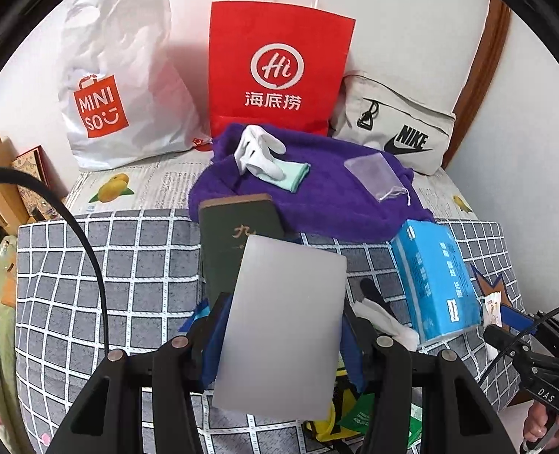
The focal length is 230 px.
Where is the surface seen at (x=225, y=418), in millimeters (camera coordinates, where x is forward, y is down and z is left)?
(144, 168, 48)

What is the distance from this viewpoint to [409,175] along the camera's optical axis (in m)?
0.372

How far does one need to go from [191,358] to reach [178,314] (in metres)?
0.158

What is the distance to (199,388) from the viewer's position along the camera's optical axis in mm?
57

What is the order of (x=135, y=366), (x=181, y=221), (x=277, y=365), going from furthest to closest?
(x=181, y=221)
(x=277, y=365)
(x=135, y=366)

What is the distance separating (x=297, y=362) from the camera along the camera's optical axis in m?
0.082

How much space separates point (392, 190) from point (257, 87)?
0.942ft

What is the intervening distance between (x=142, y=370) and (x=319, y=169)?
374 mm

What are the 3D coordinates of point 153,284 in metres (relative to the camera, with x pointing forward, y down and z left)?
(0.214, 0.060, 0.136)

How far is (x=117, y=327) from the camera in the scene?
176 millimetres

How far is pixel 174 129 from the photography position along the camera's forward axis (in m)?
0.323

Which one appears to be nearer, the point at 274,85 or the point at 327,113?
the point at 274,85

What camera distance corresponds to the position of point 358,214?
276 millimetres

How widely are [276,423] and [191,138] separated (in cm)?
43.1

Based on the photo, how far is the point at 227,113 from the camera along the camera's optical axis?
0.370 m

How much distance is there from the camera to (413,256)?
24.6 cm

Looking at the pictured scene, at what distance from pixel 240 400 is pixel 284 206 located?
21.4 cm

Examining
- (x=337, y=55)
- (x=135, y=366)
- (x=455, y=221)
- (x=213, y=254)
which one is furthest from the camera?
(x=455, y=221)

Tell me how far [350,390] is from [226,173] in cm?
28.8

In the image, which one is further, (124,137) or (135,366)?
(124,137)

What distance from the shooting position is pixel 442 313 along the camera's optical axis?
185 mm

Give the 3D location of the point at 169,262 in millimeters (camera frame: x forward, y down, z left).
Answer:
(231, 38, 123)

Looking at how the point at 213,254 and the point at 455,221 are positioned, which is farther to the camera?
the point at 455,221
